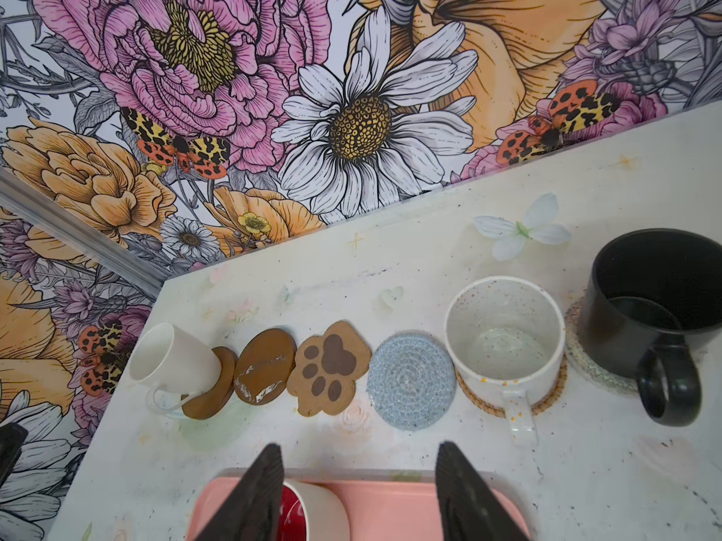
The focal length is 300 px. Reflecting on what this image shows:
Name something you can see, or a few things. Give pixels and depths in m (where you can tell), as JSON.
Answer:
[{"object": "speckled cup", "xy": [504, 337], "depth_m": 0.321}, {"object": "tan coaster", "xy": [548, 398]}]

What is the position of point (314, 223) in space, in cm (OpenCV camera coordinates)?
(-9.4, -8.5, 61.5)

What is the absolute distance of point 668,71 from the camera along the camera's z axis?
0.391 m

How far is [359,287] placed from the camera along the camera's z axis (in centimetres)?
46.5

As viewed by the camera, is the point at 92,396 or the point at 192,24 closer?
the point at 192,24

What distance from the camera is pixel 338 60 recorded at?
1.298 ft

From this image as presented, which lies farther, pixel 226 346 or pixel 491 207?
pixel 226 346

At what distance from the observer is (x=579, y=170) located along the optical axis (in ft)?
1.357

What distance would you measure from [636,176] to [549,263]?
150 mm

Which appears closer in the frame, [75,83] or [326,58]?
[326,58]

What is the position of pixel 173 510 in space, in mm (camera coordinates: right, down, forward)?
(-253, 303, 392)

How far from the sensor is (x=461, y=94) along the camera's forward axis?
0.418 metres

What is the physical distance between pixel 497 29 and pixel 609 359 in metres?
0.351

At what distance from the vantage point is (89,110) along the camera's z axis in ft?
1.520

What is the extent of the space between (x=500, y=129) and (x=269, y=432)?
0.514 m

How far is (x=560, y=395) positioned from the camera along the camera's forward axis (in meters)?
0.286

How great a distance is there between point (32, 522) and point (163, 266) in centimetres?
49.7

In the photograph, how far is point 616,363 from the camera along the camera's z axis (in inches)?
10.11
